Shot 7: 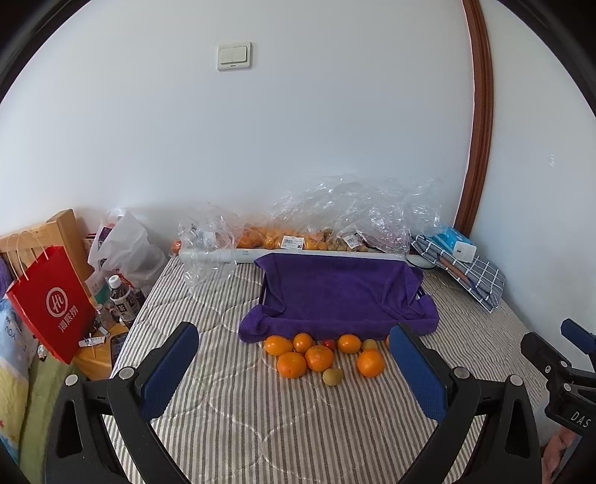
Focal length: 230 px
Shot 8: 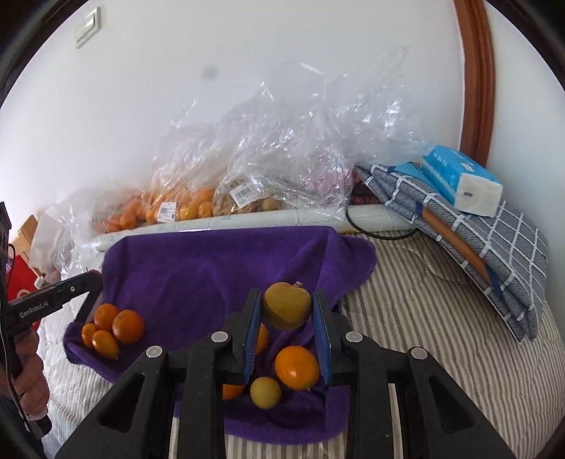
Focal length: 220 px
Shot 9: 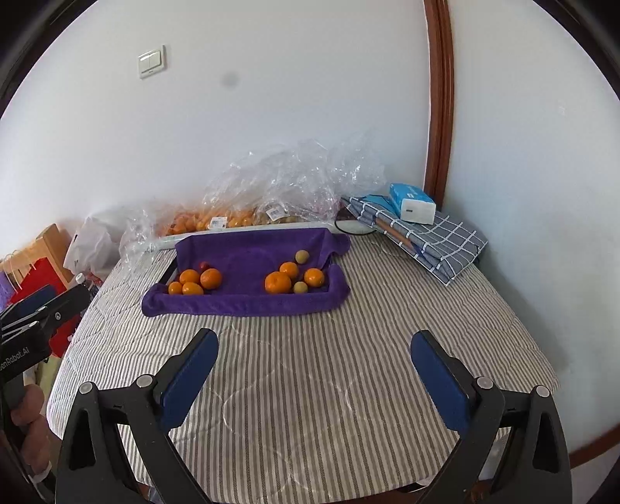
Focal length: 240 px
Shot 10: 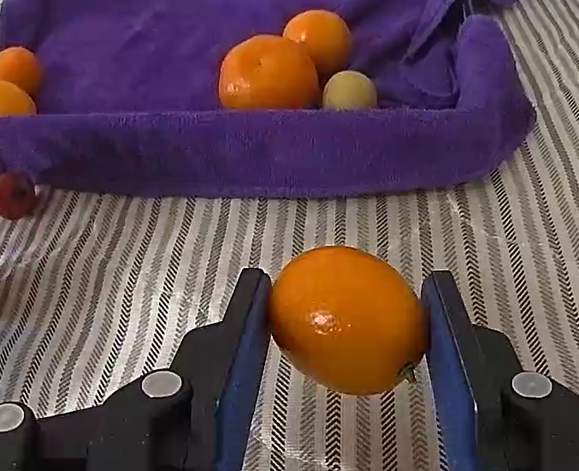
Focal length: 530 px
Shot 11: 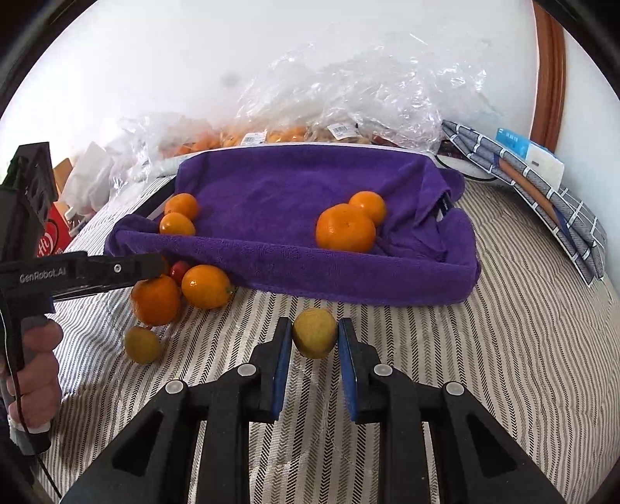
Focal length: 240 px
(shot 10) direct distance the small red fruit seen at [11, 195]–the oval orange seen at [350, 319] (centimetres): 19
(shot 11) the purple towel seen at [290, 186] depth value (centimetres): 27
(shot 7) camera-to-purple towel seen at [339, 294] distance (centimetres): 45
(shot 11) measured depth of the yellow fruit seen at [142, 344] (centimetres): 12
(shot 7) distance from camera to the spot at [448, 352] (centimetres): 32
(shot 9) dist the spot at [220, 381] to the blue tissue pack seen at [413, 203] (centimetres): 51
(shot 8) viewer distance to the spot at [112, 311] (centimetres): 19
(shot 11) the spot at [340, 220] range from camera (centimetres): 16
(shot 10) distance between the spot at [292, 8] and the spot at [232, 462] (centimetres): 27
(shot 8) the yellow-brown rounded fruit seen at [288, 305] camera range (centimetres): 11
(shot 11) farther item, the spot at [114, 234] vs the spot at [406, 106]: spot at [406, 106]
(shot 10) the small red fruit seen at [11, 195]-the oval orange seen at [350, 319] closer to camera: oval orange
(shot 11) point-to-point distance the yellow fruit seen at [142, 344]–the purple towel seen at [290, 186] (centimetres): 22
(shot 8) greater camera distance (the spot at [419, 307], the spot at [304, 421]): spot at [419, 307]
